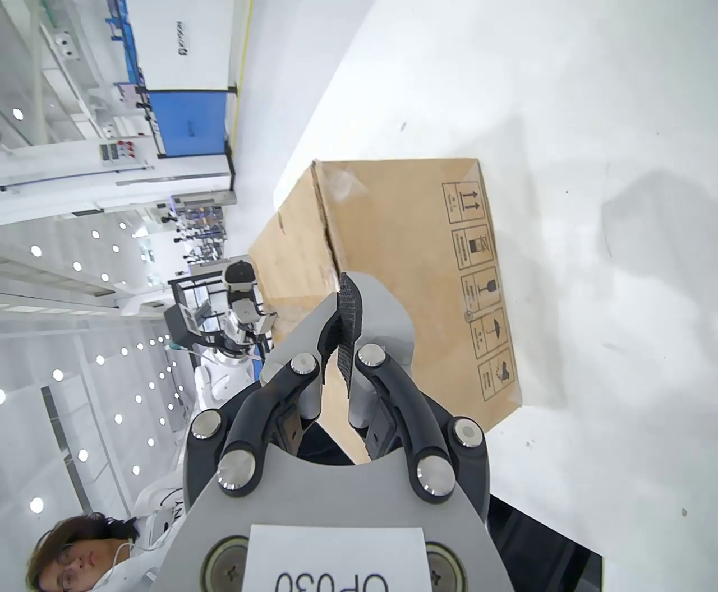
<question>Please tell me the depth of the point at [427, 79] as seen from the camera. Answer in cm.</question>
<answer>26.5 cm from the camera.</answer>
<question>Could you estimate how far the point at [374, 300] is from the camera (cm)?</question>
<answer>Around 10.1 cm.</answer>
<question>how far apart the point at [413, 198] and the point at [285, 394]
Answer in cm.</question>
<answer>The distance is about 17.2 cm.</answer>
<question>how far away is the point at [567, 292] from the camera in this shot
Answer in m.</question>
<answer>Estimated at 0.200 m.</answer>
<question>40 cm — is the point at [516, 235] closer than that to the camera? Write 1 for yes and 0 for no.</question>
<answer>1</answer>
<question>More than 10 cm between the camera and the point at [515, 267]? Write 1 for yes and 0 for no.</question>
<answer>1</answer>
